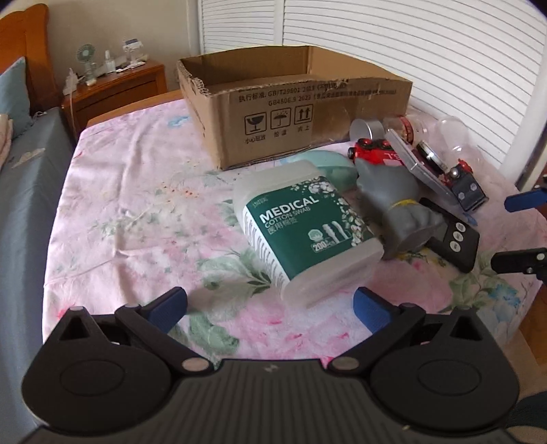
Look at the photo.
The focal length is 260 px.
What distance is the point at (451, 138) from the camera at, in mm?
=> It's about 270 mm away.
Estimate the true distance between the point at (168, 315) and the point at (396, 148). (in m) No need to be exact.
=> Somewhere around 0.21 m.
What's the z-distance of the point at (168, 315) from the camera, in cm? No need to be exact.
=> About 11 cm from the camera.
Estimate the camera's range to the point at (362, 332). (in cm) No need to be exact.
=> The point at (362, 332) sits about 14 cm away.
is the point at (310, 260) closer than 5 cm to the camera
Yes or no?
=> no
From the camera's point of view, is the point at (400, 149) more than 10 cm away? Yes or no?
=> yes
